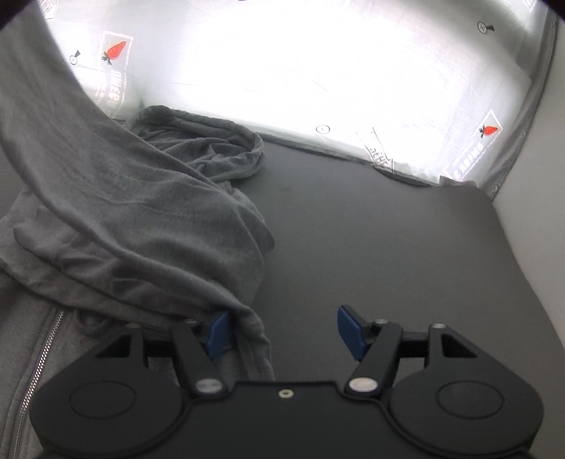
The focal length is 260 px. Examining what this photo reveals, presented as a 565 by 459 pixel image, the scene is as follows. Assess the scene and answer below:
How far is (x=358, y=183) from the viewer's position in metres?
0.469

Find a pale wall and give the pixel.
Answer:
(530, 176)

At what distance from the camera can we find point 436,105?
433mm

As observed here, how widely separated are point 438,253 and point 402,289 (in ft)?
0.468

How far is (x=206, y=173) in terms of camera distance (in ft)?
0.952

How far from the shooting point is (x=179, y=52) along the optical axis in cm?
35.1

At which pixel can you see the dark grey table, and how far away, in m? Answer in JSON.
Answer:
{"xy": [388, 229], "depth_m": 0.377}

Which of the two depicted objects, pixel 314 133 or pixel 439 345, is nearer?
pixel 439 345

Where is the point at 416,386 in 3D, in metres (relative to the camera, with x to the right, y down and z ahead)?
(0.031, 0.034, 0.052)

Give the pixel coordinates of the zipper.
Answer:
(42, 361)

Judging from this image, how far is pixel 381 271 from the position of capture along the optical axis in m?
0.297

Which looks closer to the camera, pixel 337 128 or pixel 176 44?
pixel 176 44

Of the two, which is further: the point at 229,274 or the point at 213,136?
the point at 213,136

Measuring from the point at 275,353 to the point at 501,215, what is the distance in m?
0.661

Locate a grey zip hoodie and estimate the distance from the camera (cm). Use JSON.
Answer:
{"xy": [141, 218], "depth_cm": 14.7}

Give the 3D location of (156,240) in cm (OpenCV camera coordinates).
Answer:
(-7.7, -0.2, 14.1)

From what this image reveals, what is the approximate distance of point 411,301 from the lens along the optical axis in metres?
0.273

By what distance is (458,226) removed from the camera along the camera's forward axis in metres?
0.468

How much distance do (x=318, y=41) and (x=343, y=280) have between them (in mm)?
396

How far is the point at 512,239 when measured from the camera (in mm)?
463

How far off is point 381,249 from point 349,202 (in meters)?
0.104
